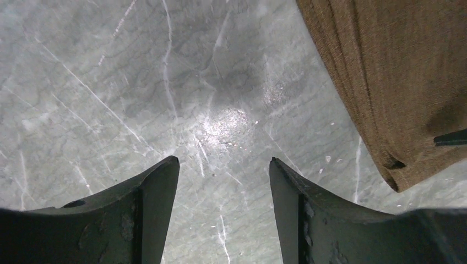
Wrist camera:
(1) is the gripper right of the brown napkin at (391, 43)
Solution: No
(2) How far ahead of the fingertips, in the direction they point, is the brown napkin? Answer in centimeters. Number only.
Solution: 6
